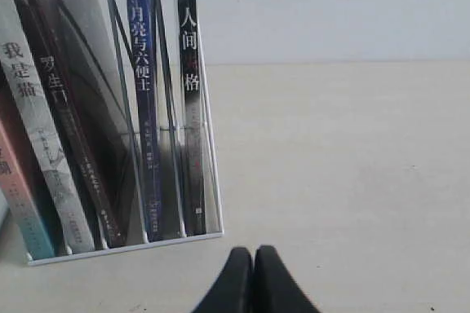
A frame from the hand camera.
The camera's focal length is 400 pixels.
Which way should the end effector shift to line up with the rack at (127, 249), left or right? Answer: Left!
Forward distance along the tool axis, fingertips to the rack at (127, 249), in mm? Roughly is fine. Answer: 199 mm forward.
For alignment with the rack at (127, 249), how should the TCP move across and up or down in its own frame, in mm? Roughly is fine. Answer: 107 mm left and 113 mm down.
